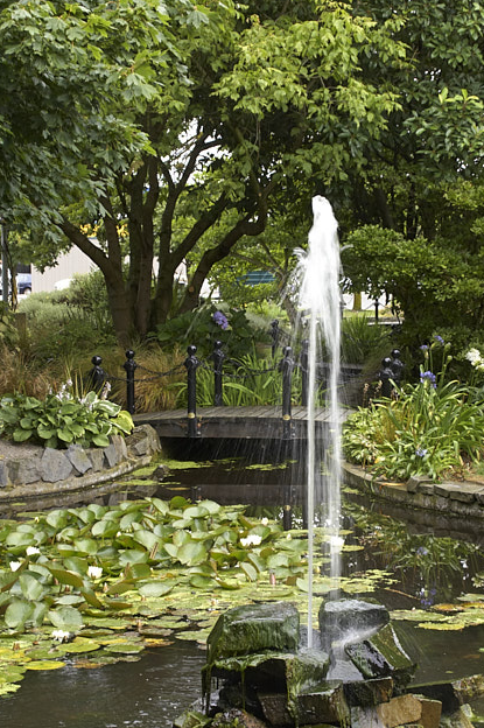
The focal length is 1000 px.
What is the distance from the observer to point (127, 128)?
11203mm

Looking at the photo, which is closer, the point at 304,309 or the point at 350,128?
the point at 350,128

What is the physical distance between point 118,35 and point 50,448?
4485mm

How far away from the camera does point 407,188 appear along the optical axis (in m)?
16.2

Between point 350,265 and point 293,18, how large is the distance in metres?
4.13

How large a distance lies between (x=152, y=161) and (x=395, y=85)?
4.43 m

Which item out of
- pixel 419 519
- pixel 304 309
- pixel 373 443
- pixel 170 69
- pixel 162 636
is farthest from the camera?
pixel 304 309

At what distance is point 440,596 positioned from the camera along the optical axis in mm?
6567

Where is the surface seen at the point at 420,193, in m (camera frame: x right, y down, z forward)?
(2.82, -2.70, 15.93)

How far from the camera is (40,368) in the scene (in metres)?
15.7

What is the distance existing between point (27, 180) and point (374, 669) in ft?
26.8

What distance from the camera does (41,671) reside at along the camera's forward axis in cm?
522

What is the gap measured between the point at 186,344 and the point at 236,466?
5.03 m

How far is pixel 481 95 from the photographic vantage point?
1538cm

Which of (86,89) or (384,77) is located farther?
(384,77)

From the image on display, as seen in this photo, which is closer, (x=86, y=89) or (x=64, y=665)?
(x=64, y=665)

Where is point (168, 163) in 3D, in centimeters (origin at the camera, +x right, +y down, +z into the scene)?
(-136, -370, 1856)

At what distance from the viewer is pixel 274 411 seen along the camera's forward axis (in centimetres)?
1458

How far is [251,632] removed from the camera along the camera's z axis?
14.1 feet

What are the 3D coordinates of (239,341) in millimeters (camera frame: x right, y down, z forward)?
(-41, -398, 17566)

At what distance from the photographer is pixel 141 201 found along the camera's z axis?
61.8ft

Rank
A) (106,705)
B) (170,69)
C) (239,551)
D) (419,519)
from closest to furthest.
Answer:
(106,705)
(239,551)
(419,519)
(170,69)

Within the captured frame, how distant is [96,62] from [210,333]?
7.69 metres
